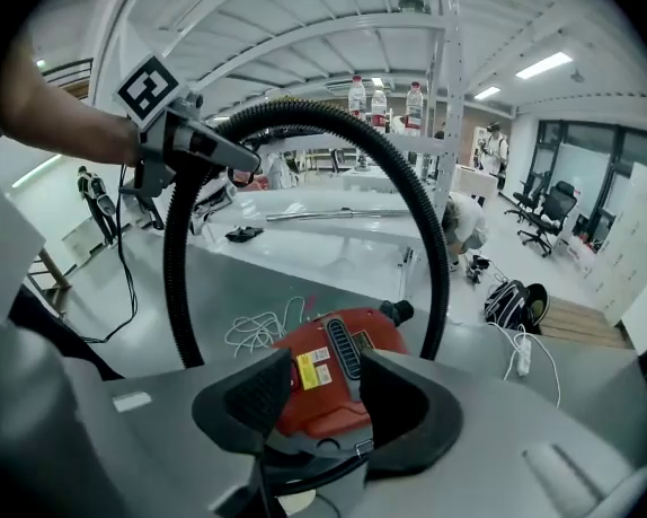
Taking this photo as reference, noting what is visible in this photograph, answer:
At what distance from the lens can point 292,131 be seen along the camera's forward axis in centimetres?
60.5

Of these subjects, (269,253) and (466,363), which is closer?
(466,363)

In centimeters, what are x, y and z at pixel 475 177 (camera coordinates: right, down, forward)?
(202.5, -111.2, 171.4)

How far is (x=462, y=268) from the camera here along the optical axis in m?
1.393

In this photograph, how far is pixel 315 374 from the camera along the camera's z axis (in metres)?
0.244

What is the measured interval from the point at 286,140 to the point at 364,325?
71.0 cm

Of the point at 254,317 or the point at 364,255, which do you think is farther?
the point at 364,255

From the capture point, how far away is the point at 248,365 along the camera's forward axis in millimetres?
76

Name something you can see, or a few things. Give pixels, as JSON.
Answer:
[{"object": "power strip", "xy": [522, 357]}]

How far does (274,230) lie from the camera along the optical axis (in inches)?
71.62

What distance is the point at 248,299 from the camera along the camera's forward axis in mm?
918

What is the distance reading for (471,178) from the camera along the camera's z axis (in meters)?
1.746

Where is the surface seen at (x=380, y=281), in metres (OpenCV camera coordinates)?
(0.385, 0.152, 1.110)

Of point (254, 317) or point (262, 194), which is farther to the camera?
point (262, 194)

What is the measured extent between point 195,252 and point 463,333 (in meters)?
2.056

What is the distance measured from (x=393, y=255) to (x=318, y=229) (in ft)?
2.636

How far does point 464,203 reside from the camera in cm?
106.1

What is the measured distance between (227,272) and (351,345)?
1.144 metres
